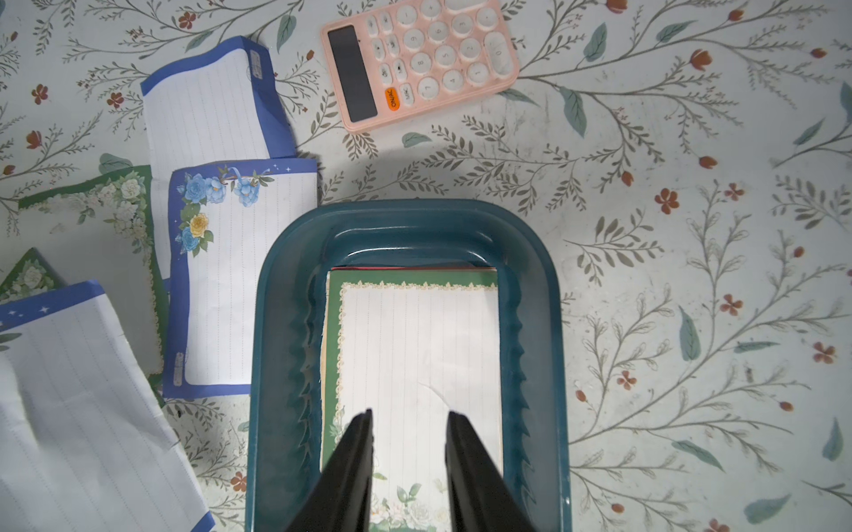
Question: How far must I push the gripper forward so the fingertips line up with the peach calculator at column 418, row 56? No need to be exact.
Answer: Looks like 21 centimeters.

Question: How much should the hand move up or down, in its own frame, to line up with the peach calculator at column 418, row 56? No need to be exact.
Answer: Move 12 centimeters up.

